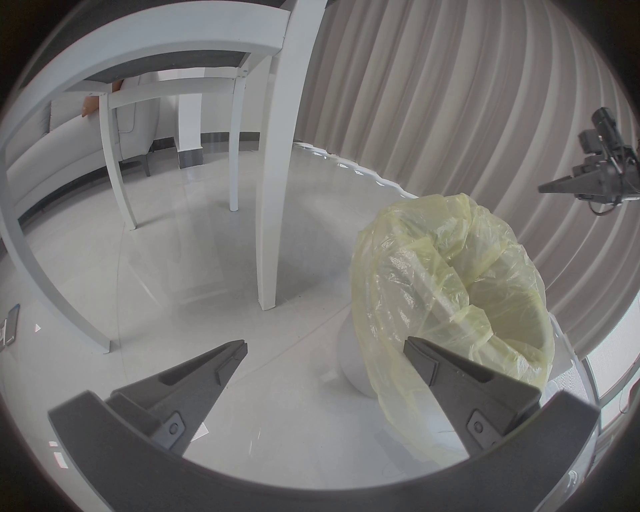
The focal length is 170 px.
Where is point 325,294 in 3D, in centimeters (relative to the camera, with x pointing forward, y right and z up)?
(36.7, 1.0, -8.1)

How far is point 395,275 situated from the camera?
0.345 ft

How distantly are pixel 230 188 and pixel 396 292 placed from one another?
20.98 inches

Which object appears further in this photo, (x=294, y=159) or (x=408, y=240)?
(x=294, y=159)

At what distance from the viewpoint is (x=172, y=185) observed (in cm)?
56.9

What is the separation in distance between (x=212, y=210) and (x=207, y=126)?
4.518 ft

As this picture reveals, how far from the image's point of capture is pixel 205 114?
1048 millimetres

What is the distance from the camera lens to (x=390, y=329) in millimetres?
101

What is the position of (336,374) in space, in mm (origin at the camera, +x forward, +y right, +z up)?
(251, 25, -194)

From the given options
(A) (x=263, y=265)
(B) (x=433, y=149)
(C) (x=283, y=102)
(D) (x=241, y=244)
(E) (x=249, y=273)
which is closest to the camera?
(C) (x=283, y=102)

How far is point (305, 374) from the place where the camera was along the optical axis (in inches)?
9.51

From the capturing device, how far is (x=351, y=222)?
0.64 metres

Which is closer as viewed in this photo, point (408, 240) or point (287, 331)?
point (408, 240)

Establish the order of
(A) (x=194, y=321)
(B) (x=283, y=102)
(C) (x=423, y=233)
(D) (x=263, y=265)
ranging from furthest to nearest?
1. (A) (x=194, y=321)
2. (D) (x=263, y=265)
3. (C) (x=423, y=233)
4. (B) (x=283, y=102)

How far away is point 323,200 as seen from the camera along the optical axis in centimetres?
72.4

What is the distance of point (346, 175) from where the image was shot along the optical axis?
3.769ft

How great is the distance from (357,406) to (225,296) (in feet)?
1.00

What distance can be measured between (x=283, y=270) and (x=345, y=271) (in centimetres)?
15.5

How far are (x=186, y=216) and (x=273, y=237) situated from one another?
1.483 feet

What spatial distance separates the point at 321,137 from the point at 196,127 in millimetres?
1232

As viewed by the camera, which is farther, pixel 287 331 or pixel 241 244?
pixel 241 244

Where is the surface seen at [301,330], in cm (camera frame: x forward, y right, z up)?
(29.7, -3.5, -13.2)

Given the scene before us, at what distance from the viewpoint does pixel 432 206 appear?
16.5 cm
